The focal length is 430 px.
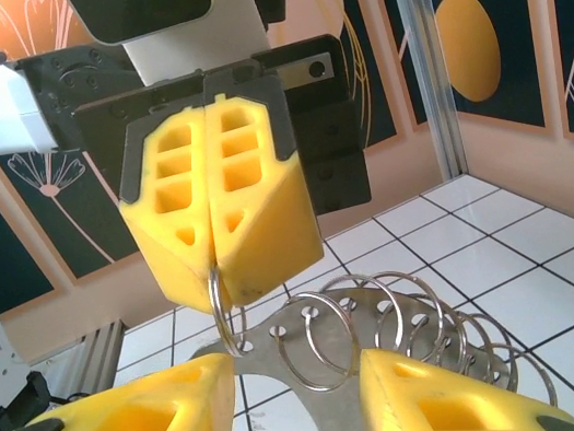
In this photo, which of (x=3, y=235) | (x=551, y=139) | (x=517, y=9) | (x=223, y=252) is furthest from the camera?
(x=3, y=235)

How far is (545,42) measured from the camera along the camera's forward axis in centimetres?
54.0

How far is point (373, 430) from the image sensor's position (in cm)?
8.1

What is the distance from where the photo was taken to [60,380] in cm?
71.1

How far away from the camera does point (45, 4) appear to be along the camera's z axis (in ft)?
2.084

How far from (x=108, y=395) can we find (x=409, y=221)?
0.716 meters

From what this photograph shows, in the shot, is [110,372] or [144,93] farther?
[110,372]

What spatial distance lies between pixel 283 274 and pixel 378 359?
38mm

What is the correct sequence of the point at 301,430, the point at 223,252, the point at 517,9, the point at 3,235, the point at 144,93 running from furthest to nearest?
the point at 3,235 > the point at 517,9 > the point at 301,430 > the point at 144,93 > the point at 223,252

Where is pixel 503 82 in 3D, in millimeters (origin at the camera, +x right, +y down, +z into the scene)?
(327, -200, 646)

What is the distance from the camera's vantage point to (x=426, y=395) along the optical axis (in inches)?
2.75

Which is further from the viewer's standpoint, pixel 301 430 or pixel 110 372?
pixel 110 372

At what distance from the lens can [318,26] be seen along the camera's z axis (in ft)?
2.415

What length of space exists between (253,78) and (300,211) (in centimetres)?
5.6

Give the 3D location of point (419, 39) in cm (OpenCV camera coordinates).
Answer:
(23.5, -31.1, 76.2)

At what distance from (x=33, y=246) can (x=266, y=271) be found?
775 millimetres

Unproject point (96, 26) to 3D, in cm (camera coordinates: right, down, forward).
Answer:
(-5.9, -5.9, 13.4)

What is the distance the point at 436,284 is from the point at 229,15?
506 mm

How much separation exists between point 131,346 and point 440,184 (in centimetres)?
62.6

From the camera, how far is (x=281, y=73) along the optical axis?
163 millimetres

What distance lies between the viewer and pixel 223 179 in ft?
0.377

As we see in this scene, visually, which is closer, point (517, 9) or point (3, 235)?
point (517, 9)

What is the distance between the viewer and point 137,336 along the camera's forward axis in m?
0.750
